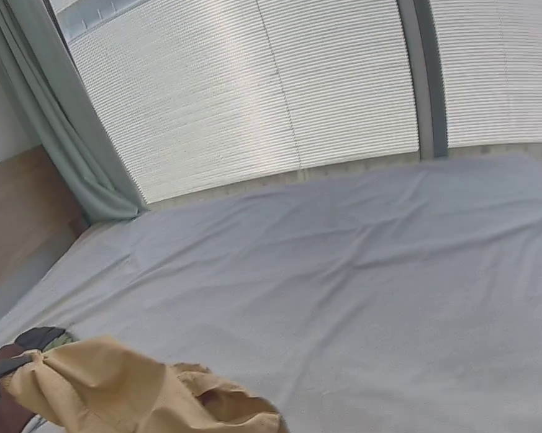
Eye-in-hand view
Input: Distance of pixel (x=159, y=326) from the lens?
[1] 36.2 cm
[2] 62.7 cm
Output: 2
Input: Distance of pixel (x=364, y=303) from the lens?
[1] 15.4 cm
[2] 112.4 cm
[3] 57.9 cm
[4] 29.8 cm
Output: 3
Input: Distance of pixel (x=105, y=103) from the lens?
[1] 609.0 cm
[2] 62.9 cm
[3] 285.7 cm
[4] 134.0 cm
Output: 4
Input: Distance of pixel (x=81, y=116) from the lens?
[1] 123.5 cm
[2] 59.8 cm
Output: 1
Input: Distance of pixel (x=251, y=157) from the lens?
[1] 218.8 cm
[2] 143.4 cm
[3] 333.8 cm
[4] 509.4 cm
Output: 2
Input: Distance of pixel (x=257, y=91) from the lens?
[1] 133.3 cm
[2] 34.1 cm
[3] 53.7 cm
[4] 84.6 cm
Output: 1
